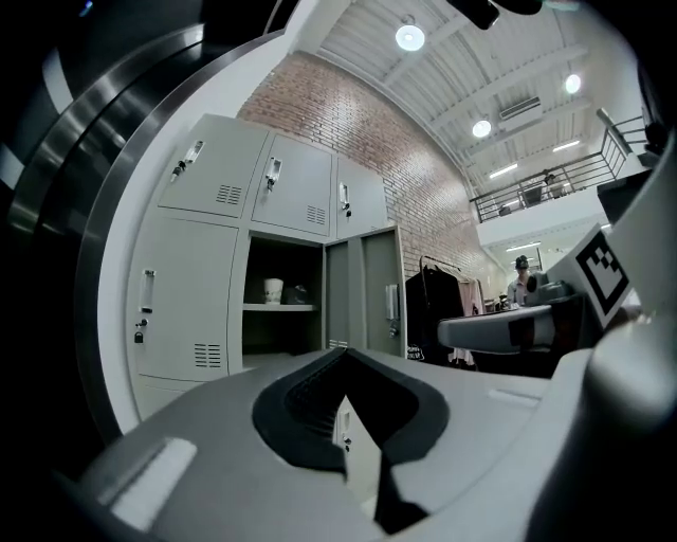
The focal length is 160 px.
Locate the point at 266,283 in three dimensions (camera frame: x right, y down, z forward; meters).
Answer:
(-0.252, 0.048, 0.512)

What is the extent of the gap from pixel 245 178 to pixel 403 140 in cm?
285.7

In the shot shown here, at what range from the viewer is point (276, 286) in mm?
520

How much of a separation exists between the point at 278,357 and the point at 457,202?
424.2cm

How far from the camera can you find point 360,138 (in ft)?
4.91

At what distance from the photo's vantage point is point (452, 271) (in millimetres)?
1385

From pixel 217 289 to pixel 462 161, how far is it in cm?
593.9

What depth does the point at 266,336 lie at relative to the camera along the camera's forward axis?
71.2 cm

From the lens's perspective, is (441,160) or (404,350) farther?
(441,160)

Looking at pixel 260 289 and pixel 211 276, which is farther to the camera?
pixel 260 289

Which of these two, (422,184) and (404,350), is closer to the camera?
(404,350)

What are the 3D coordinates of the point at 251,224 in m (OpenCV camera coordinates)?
(-0.259, -0.129, 0.421)

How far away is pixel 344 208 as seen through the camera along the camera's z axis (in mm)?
619

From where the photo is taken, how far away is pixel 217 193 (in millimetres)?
374

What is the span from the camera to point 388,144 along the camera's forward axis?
1807 millimetres

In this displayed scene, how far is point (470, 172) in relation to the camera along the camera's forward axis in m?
3.55

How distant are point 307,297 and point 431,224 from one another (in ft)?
6.85

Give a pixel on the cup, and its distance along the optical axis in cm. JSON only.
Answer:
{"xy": [274, 291], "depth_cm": 51.4}

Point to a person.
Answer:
(522, 277)
